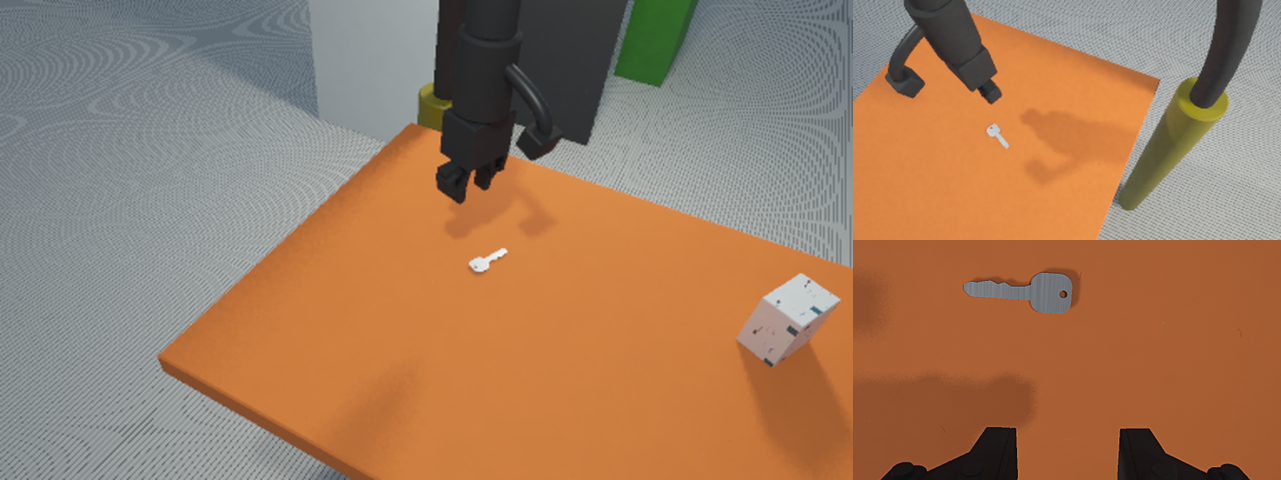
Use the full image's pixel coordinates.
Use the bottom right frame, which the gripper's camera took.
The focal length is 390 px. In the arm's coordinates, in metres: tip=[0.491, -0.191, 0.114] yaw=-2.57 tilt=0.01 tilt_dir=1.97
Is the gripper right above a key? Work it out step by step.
Key: pixel (1035, 292)
Going straight down, the gripper lands at: (1069, 330)
Error right in the picture ≈ -0.017 m
Error up in the picture ≈ 0.022 m
Picture right, in the arm's axes = (cos(yaw), sin(yaw)) = (cos(-2.57), sin(-2.57)) = (-0.841, -0.541)
Picture up, in the arm's axes = (-sin(yaw), cos(yaw)) = (0.541, -0.841)
Move = error right × picture right + error up × picture up = -0.017 × (-0.841, -0.541) + 0.022 × (0.541, -0.841) = (0.026, -0.009) m
Target = tip + move = (0.491, -0.191) + (0.026, -0.009) = (0.517, -0.200) m
Distance to move = √(0.026² + (-0.009)²) = 0.028 m
Lined up (within 0.02 m)? 0.028 ≥ 0.02, so no
